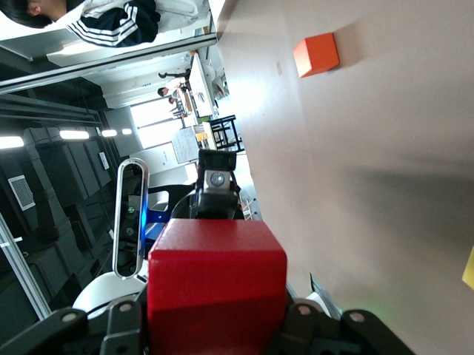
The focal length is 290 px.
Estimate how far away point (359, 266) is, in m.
0.571
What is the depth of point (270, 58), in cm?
71.6
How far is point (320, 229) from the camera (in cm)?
72.8
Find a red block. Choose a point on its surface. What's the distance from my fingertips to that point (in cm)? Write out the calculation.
Where the fingertips would meet: at (219, 282), depth ≈ 16.4 cm
Red block: at (218, 280), depth ≈ 10.1 cm
Forward = object depth - fingertip depth = 10.1 - 16.4 = -6.3 cm
Right of the fingertips ≈ 0.3 cm
Down from the fingertips ≈ -2.4 cm
Total distance = √(forward² + right² + down²) = √((-6.3)² + 0.3² + (-2.4)²) = 6.7 cm
